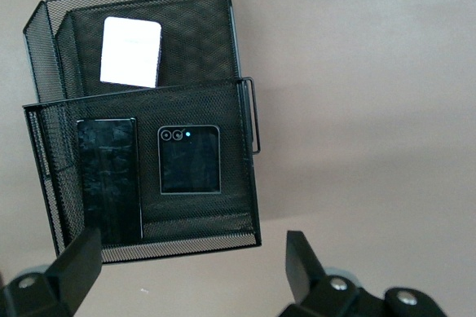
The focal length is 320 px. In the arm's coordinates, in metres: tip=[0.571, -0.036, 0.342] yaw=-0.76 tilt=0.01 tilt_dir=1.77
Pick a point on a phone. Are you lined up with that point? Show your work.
Phone: at (188, 147)
Where the gripper would land: (208, 156)
Error right in the image ≈ -0.022 m
Error up in the image ≈ 0.010 m
Image right, in the arm's axes = (cos(yaw), sin(yaw)) = (cos(-0.76), sin(-0.76)) = (0.725, -0.689)
Image up, in the arm's axes = (-sin(yaw), cos(yaw)) = (0.689, 0.725)
Move = error right × image right + error up × image up = -0.022 × (0.725, -0.689) + 0.010 × (0.689, 0.725) = (-0.009, 0.022) m
New position = tip + move = (0.571, -0.036) + (-0.009, 0.022) = (0.562, -0.014) m
Distance to move = √((-0.009)² + 0.022²) = 0.024 m
Lined up (within 0.02 m)? 0.024 ≥ 0.02, so no
